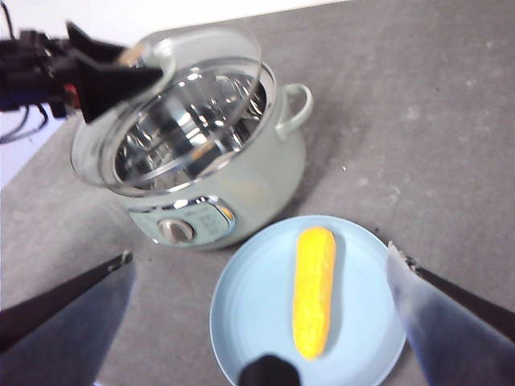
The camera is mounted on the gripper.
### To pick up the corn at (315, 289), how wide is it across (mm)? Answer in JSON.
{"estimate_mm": 37}

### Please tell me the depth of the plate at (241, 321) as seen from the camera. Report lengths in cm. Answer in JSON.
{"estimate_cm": 38.6}

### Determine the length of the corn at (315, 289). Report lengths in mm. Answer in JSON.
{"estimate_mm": 129}

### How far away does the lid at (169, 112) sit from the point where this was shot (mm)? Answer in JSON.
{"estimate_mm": 507}

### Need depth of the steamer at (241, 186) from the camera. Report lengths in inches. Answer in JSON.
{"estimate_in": 15.0}

